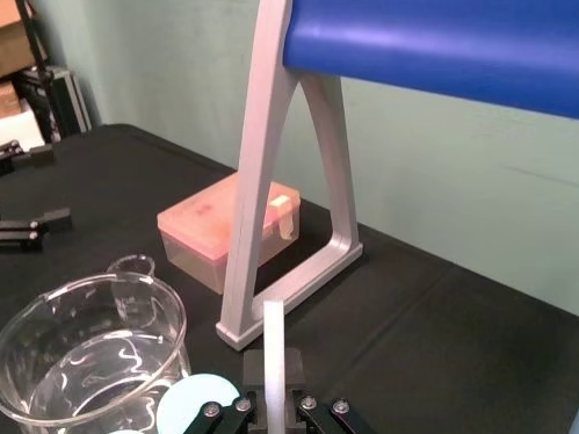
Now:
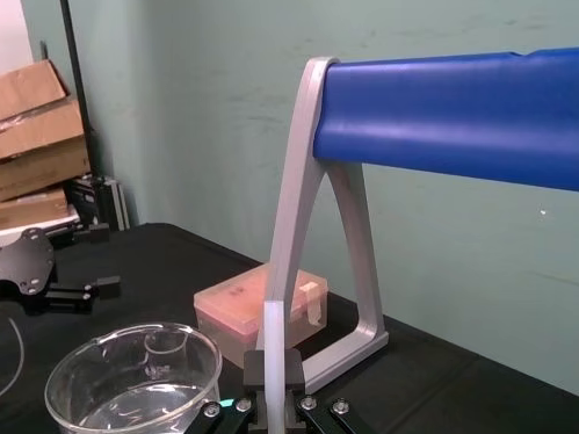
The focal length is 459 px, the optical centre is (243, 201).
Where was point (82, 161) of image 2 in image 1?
[28, 51]
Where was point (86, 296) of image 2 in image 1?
[33, 235]
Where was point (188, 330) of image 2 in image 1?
[148, 280]
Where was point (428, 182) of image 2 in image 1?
hidden
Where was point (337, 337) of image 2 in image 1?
[310, 252]
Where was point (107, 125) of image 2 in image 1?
[51, 7]
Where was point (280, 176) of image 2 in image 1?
[246, 65]
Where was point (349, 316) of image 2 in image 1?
[322, 225]
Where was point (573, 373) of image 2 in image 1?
[533, 260]
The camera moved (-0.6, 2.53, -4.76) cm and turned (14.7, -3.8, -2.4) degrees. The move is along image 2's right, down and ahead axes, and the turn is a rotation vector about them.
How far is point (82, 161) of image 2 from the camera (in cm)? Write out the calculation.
Same point in image 1: (28, 51)
Lens distortion: small
Corrected for the turn = (28, 51) rotated by (-14.7, 3.8, 2.4) degrees = (77, 169)
Parallax in y = 169 - 161 = 8 px, too small to triangulate
Depth ≈ 182.4 cm
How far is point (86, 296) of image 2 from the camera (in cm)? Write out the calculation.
Same point in image 1: (33, 235)
Lens distortion: small
Corrected for the turn = (33, 235) rotated by (-14.7, 3.8, 2.4) degrees = (56, 347)
Parallax in y = 347 - 296 = 51 px
Pixels from centre = 347 - 201 = 146 px
Depth = (focal length · move down - pixels from centre · move ahead) / parallax = (459 · 2.53 - 146 · (-4.76)) / 51 = (1161.27 - (-694.96)) / 51 = 1856.23 / 51 = 36.4 cm
